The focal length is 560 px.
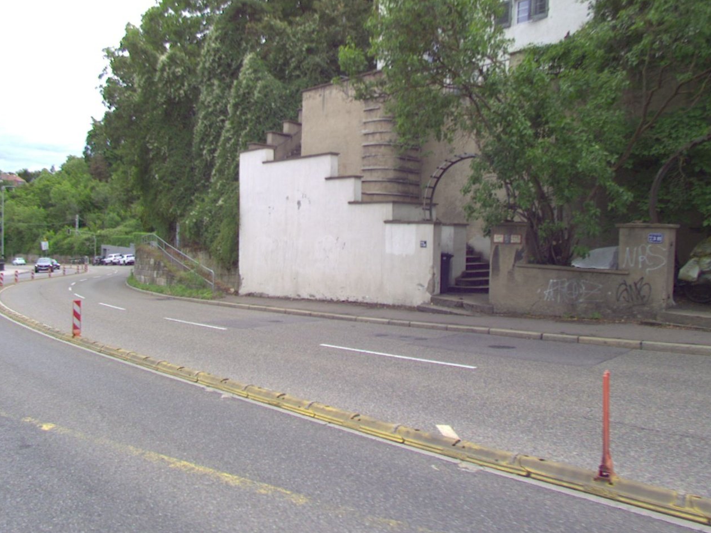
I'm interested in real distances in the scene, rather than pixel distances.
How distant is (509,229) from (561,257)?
8.96ft

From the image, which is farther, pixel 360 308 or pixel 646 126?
pixel 360 308

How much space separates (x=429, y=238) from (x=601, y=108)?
482cm

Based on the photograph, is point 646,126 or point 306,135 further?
point 306,135

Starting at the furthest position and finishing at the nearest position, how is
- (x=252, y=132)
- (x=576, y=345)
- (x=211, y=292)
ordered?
(x=252, y=132) > (x=211, y=292) > (x=576, y=345)

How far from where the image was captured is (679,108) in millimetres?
13098

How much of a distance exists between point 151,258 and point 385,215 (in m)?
16.8

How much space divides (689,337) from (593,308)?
2288 mm

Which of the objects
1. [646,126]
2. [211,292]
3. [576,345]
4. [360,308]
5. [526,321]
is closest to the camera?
[576,345]

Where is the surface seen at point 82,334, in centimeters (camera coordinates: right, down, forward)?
(-501, 122, 1002)

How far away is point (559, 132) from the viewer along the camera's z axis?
35.2 ft

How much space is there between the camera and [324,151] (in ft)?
64.1

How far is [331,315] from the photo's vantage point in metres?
14.0

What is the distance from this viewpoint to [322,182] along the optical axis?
16.9 metres

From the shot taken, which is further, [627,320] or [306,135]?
[306,135]

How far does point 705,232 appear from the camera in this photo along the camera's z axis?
12.9 m

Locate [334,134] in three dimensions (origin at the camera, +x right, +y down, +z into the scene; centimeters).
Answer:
(-75, -443, 1913)

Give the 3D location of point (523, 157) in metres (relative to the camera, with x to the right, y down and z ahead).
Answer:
(3.14, -1.98, 10.64)

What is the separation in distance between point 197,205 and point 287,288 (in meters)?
11.5

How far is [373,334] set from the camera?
1074cm

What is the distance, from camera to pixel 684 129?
1101cm

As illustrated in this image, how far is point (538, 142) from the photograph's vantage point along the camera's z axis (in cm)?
1086

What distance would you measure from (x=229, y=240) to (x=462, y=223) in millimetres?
9488
